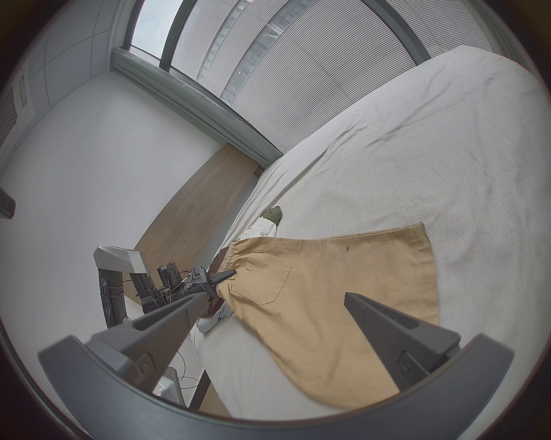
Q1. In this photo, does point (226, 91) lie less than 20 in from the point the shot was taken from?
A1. no

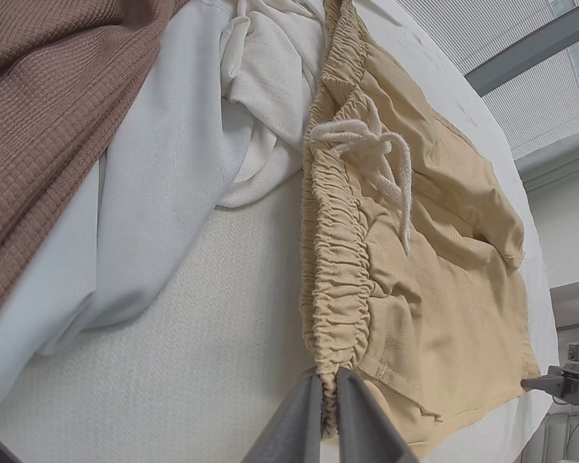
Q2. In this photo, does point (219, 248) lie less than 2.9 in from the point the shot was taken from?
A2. no

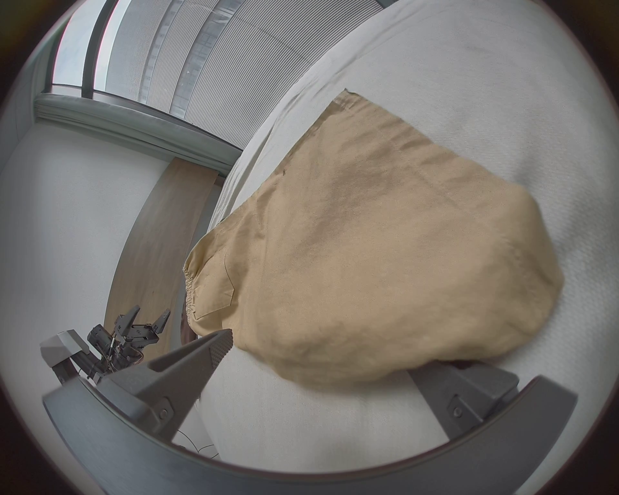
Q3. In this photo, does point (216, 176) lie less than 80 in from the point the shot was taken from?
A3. yes

